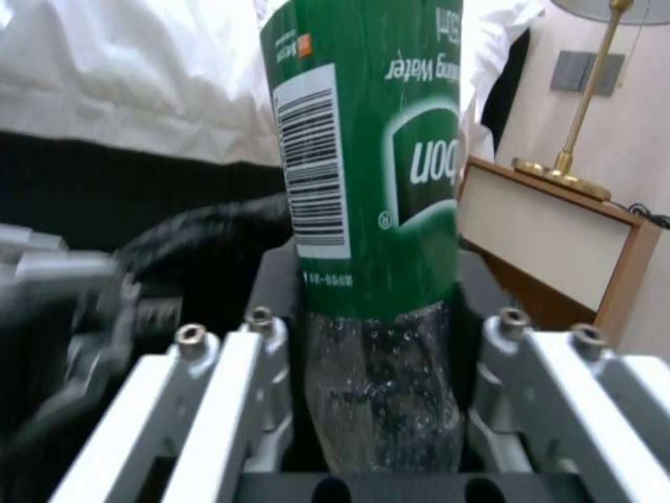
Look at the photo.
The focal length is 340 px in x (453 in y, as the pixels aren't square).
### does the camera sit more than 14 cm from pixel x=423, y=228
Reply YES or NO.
NO

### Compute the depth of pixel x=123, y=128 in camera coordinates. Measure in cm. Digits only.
44.3

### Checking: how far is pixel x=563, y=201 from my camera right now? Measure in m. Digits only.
0.740

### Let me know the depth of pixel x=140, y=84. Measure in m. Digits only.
0.429

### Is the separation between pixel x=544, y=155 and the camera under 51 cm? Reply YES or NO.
NO

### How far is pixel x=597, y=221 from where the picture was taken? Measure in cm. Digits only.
69.5

